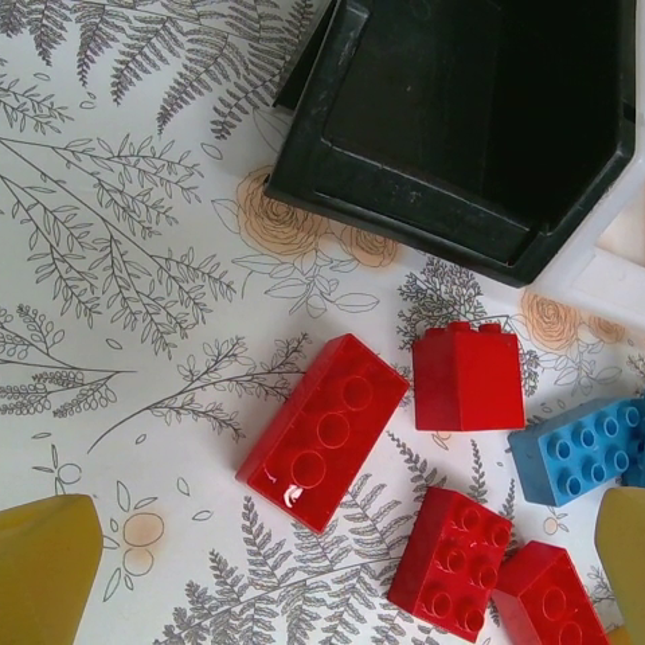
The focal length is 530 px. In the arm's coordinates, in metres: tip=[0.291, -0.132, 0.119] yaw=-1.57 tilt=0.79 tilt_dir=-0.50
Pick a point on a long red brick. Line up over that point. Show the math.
Long red brick: pixel (321, 430)
Going straight down, the gripper lands at: (219, 479)
Error right in the image ≈ 0.030 m
Error up in the image ≈ 0.017 m
Image right, in the arm's axes = (cos(yaw), sin(yaw)) = (cos(-1.57), sin(-1.57)) = (0.001, -1.000)
Image up, in the arm's axes = (-sin(yaw), cos(yaw)) = (1.000, 0.001)
Move = error right × image right + error up × image up = 0.030 × (0.001, -1.000) + 0.017 × (1.000, 0.001) = (0.017, -0.030) m
Goal = tip + move = (0.291, -0.132) + (0.017, -0.030) = (0.308, -0.162) m
Distance to move = √(0.017² + (-0.030)²) = 0.034 m
Lined up to begin with (within 0.02 m)? 0.034 ≥ 0.02, so no
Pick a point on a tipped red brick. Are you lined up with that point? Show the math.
Tipped red brick: pixel (469, 376)
Going straight down, the gripper lands at: (219, 479)
Error right in the image ≈ 0.088 m
Error up in the image ≈ 0.037 m
Image right, in the arm's axes = (cos(yaw), sin(yaw)) = (cos(-1.57), sin(-1.57)) = (0.001, -1.000)
Image up, in the arm's axes = (-sin(yaw), cos(yaw)) = (1.000, 0.001)
Move = error right × image right + error up × image up = 0.088 × (0.001, -1.000) + 0.037 × (1.000, 0.001) = (0.037, -0.088) m
Goal = tip + move = (0.291, -0.132) + (0.037, -0.088) = (0.328, -0.220) m
Distance to move = √(0.037² + (-0.088)²) = 0.095 m
Lined up (within 0.02 m)? 0.095 ≥ 0.02, so no
